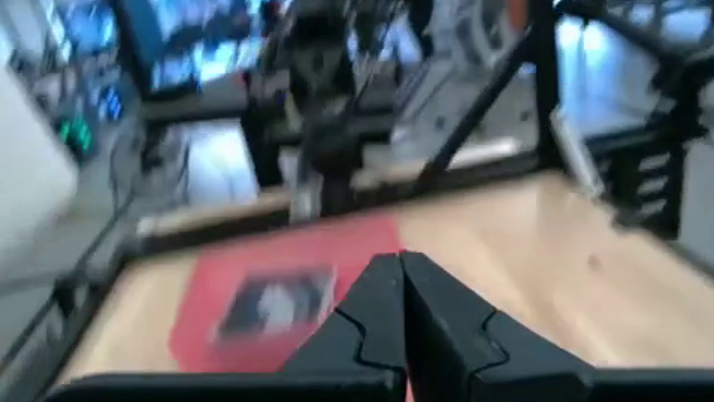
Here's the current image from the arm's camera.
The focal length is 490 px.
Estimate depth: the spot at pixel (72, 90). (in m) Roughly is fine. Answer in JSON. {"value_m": 4.31}
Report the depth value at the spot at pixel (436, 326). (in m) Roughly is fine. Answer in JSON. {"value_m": 0.07}
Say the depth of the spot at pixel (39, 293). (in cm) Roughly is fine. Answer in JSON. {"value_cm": 252}
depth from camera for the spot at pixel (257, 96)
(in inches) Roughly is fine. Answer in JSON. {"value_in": 22}
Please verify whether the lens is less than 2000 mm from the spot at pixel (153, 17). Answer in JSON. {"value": true}
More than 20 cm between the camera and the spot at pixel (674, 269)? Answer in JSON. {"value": true}
